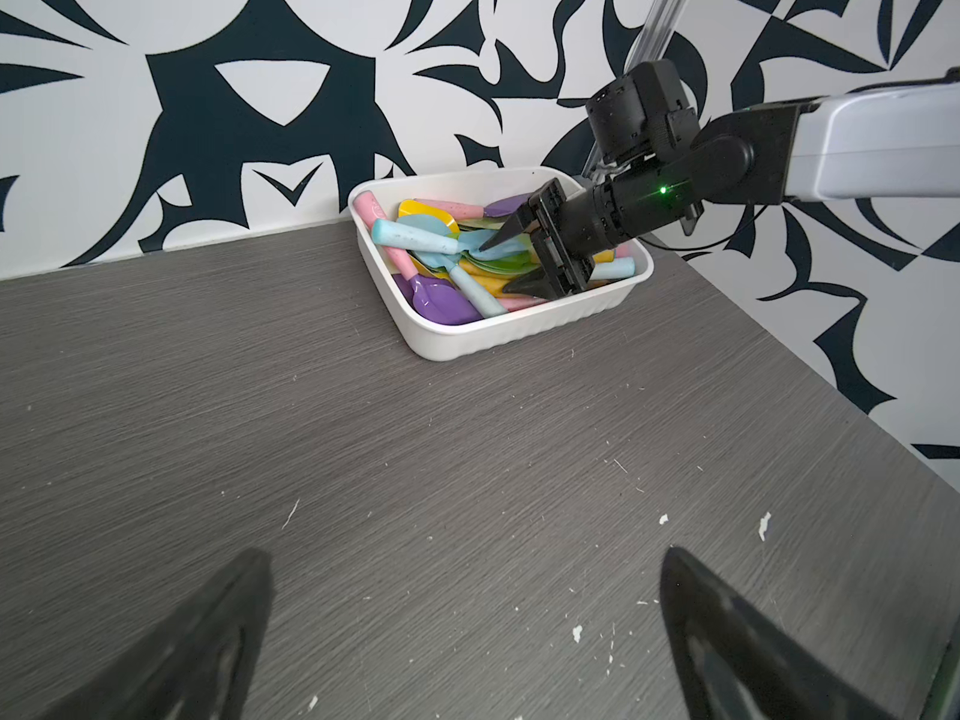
To reach the storage box near column 434, row 341, the hand has to go left.
Relative to the camera, the storage box near column 434, row 341 sits at a depth of 40 centimeters.
